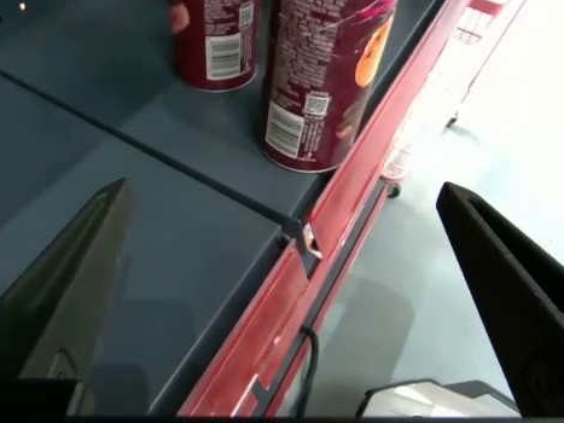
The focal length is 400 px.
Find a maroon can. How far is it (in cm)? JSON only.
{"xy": [332, 24], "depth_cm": 18.4}
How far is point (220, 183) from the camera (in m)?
0.258
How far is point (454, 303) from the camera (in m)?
1.250
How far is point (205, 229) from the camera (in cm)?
23.7
